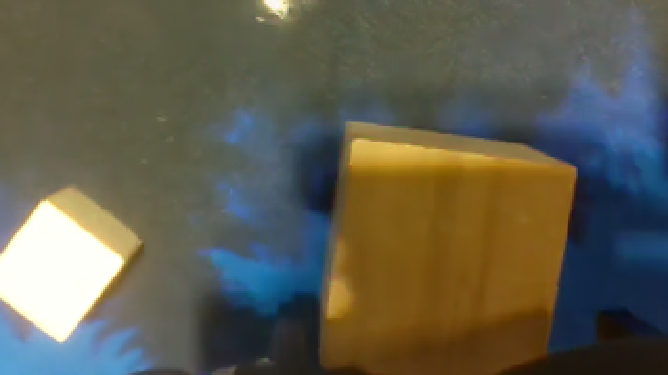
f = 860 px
Prompt: What depth does the camera see the point at <496, 90> at?
[A] 203.5 cm
[B] 27.4 cm
[C] 104.4 cm
[D] 53.5 cm
Response: B

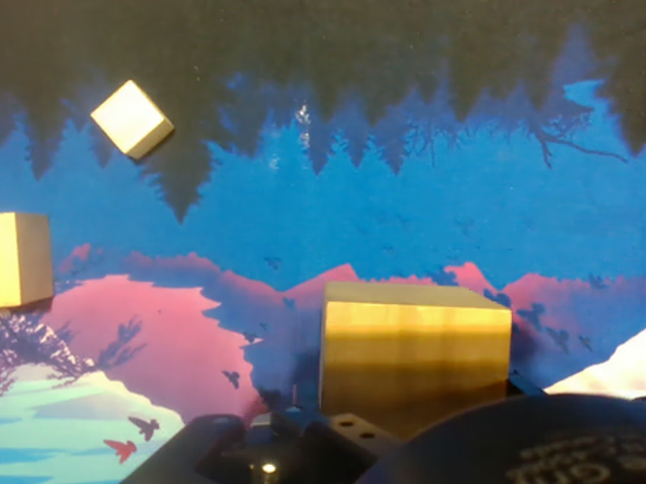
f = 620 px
Prompt: What depth does the camera see the point at <177, 268> at?
[A] 53.7 cm
[B] 27.1 cm
[C] 38.2 cm
Response: C

